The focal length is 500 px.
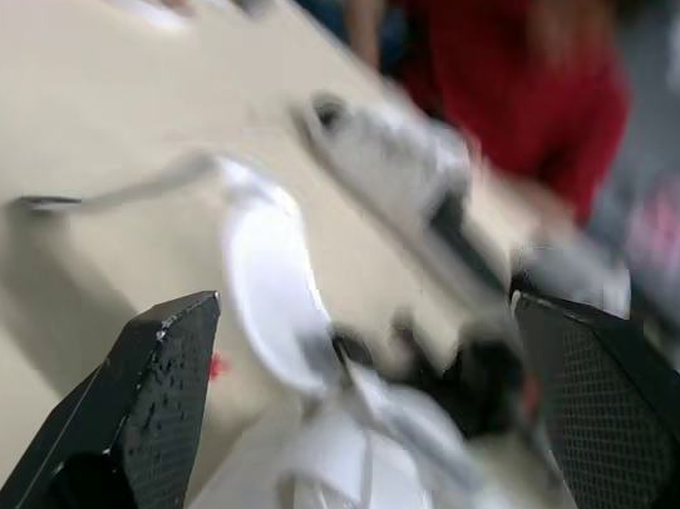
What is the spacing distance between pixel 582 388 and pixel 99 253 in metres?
0.22

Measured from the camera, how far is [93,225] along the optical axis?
242 millimetres

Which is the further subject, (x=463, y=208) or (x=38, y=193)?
(x=463, y=208)

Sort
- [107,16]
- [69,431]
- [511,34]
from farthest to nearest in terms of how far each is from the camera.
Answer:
[511,34], [107,16], [69,431]

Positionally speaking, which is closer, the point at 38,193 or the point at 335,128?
the point at 38,193

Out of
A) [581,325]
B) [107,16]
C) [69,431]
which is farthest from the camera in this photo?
[107,16]

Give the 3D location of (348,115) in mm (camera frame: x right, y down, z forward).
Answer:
(7, -118, 424)

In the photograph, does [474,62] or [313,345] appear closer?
[313,345]

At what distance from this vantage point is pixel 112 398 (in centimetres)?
6.1

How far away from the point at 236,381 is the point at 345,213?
0.20 metres

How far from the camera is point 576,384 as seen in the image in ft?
0.26

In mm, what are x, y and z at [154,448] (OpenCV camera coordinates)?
(-25, 27, 66)

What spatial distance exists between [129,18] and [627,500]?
46.1 centimetres

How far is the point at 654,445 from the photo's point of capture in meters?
0.06

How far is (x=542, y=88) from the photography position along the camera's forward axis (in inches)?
35.84

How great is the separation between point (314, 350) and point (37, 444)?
13.9 cm

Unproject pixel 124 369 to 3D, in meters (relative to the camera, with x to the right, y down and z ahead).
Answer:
(-0.029, 0.016, 0.066)

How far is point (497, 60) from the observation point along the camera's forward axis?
2.901 ft

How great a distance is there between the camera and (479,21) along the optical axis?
0.88 m

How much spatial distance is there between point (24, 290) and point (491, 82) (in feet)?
2.84

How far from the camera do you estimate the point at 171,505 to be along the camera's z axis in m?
0.07

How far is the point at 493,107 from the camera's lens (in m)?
0.91

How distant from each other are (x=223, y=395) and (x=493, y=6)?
86.8cm
